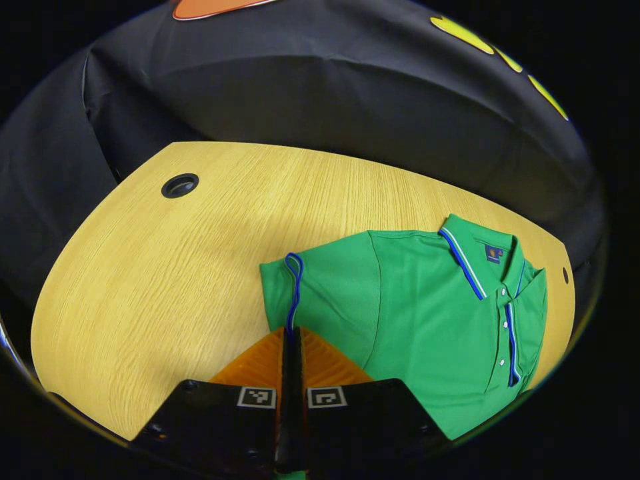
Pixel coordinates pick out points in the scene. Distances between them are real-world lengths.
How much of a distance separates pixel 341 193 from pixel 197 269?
181 millimetres

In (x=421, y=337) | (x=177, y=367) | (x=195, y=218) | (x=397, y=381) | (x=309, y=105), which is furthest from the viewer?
(x=309, y=105)

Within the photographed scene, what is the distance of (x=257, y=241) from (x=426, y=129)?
28.2 cm

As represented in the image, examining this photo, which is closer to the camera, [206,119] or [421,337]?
[421,337]

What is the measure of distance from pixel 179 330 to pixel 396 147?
36.1cm

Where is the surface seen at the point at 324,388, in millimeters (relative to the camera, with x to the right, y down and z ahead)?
(4, 66, 65)

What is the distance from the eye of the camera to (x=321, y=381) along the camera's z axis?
0.08 metres

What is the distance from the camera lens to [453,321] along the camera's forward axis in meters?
0.15

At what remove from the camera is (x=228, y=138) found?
0.30m

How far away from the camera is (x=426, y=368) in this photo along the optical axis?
0.412 ft

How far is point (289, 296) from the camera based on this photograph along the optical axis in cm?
15.8

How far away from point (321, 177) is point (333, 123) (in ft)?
0.33

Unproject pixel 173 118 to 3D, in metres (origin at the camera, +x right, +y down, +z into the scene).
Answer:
(-0.257, -0.257, 0.257)

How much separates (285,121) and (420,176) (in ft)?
0.74

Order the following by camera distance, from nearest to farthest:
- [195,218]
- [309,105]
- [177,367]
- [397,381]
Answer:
[397,381] → [177,367] → [195,218] → [309,105]

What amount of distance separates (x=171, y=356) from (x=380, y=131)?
37.4cm

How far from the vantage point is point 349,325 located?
149mm

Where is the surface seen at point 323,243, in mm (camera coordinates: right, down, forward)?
(3, 3, 198)

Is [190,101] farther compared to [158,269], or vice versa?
[190,101]

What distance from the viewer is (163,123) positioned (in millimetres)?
265

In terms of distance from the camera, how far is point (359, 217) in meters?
0.22

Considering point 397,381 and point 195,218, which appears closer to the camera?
point 397,381

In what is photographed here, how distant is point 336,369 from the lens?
0.290 feet
